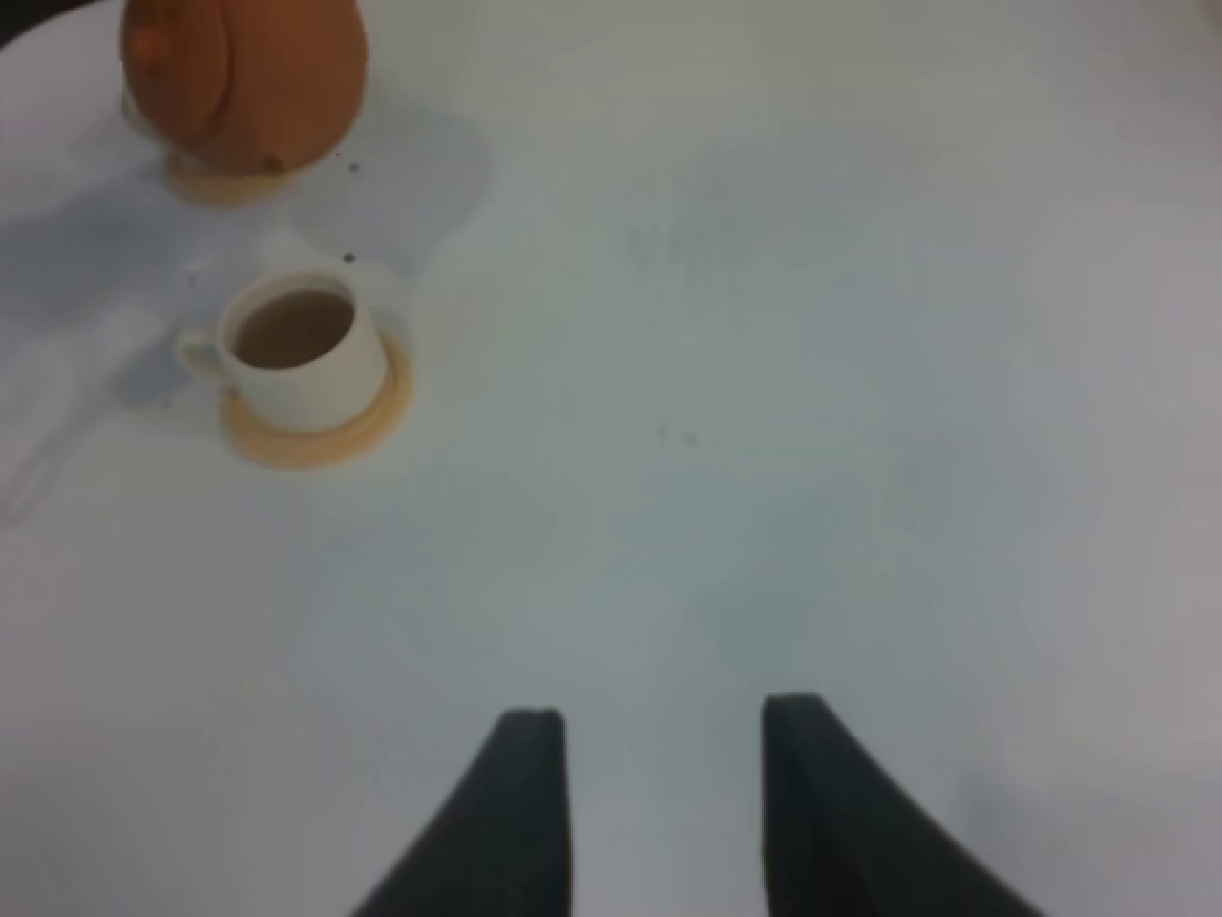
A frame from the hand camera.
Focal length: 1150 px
The filled cup is approximately 6 cm in width.
The direct distance between the teapot located at (x=245, y=73) and the filled cup located at (x=296, y=348) works out to 11 cm.
Of the teapot and the filled cup, the one with the larger depth is the filled cup.
